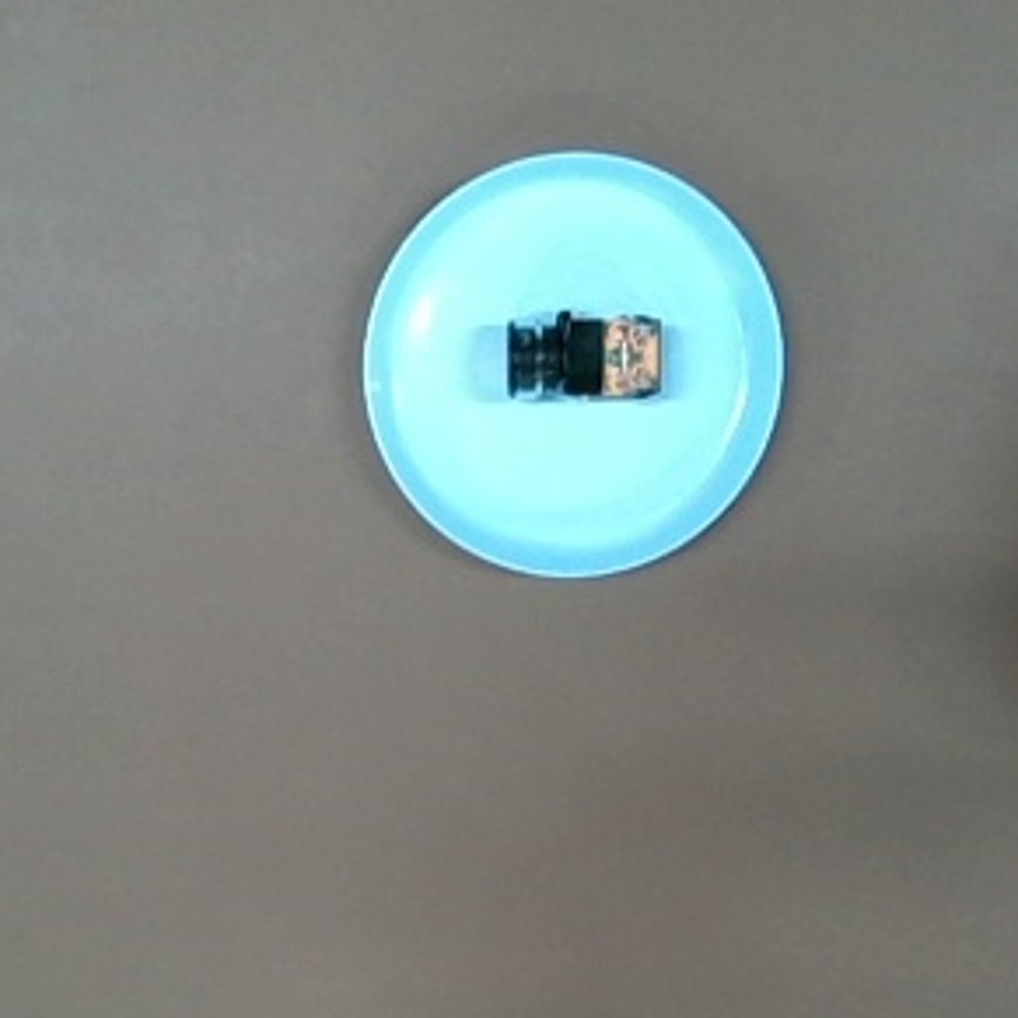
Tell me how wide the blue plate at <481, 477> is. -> around 18.7 cm
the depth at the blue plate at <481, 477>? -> around 62.5 cm
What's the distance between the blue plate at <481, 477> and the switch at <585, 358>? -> around 7.4 cm
